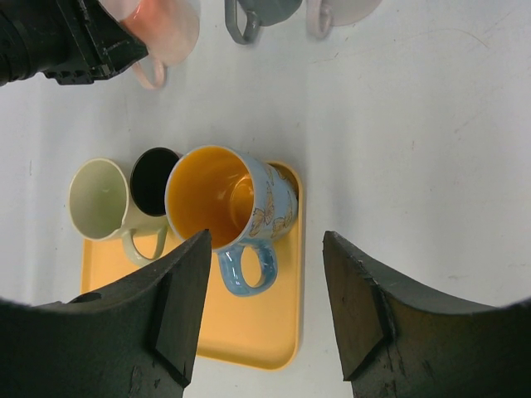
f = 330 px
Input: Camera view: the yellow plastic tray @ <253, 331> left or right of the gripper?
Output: Left.
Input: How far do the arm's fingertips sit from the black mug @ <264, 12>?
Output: ~31cm.
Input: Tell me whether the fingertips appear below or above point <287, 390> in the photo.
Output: Above.
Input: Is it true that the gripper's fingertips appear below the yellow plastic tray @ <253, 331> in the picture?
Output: No.
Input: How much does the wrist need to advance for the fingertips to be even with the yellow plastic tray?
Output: ~3cm.
